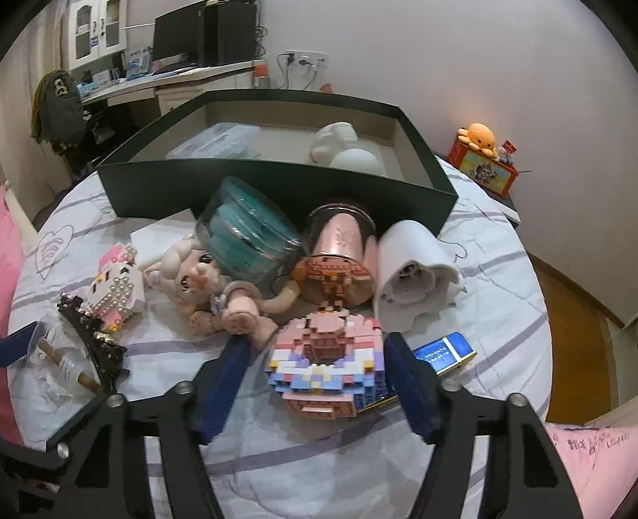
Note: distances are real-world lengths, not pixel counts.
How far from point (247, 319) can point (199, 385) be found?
35 millimetres

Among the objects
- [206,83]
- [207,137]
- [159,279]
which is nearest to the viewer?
[159,279]

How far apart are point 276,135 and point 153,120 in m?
2.140

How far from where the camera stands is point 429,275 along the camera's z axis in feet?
0.410

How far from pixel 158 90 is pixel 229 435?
4.414ft

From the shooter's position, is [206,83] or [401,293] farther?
[206,83]

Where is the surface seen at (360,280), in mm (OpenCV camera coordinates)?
(21, 10, 126)

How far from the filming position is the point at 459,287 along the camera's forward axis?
13.5cm

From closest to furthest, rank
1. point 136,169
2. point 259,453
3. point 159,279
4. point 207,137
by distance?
point 259,453
point 159,279
point 136,169
point 207,137

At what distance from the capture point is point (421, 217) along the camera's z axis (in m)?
0.156

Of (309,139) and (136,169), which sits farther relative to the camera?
(309,139)

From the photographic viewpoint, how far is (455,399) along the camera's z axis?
62 mm

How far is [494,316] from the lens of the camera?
147mm

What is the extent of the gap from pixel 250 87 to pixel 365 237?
1.360 meters

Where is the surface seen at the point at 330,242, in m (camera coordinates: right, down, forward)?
(0.006, -0.008, 0.126)

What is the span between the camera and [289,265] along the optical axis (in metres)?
0.122

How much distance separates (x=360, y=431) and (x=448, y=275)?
3.45 inches

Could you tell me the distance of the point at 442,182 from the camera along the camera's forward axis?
0.162 meters

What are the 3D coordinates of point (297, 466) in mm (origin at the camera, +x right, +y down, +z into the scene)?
(-9, 89, 83)

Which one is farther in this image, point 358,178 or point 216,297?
point 358,178

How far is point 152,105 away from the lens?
4.805ft

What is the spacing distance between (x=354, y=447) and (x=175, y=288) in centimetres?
11.6

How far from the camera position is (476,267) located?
0.582ft
